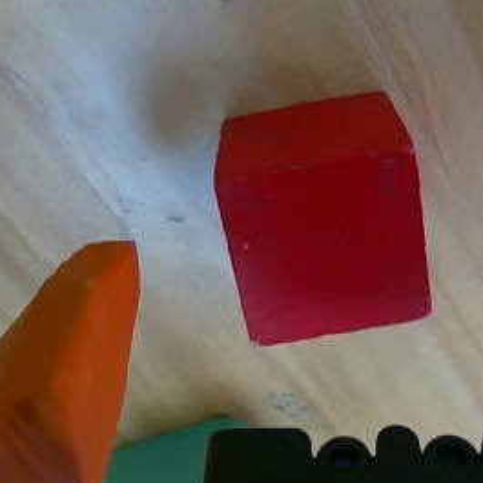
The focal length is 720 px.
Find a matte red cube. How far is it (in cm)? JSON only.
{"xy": [316, 179], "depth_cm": 13.8}
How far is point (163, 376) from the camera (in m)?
0.208
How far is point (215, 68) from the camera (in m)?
0.168
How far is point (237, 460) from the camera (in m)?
0.078
